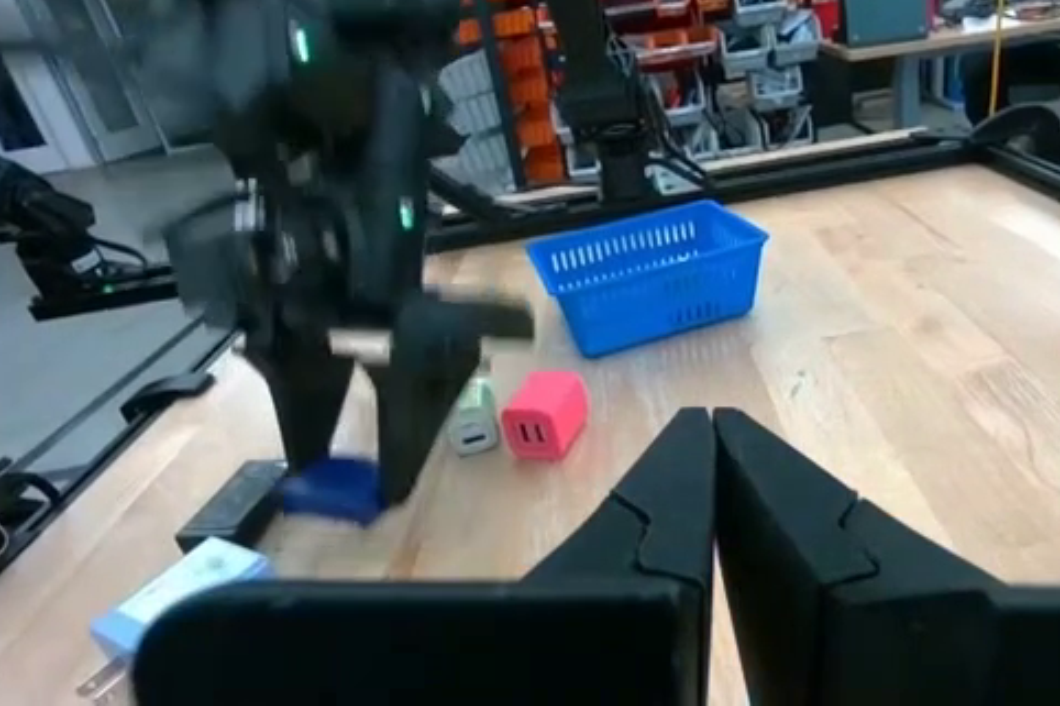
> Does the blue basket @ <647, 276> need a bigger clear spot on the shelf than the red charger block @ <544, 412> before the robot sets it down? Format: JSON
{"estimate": "yes"}
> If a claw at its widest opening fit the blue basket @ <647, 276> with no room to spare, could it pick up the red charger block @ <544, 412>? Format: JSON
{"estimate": "yes"}
